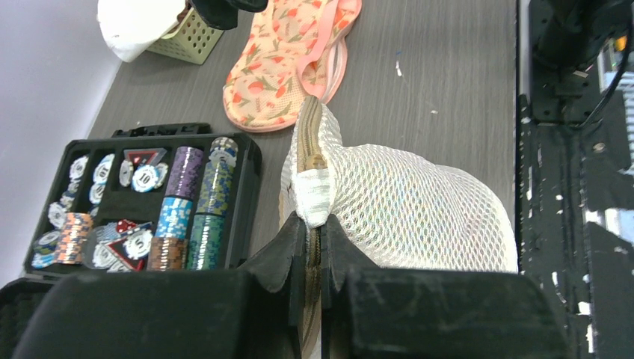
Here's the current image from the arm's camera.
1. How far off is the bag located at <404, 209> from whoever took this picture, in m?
Around 0.170 metres.
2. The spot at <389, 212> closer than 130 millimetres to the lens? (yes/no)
no
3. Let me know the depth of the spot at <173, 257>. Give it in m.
Around 0.357 metres.
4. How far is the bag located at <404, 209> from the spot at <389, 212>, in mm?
I'd say 10 millimetres.
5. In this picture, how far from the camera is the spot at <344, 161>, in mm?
It's about 168 millimetres away.
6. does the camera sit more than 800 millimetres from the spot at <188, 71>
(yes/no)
no
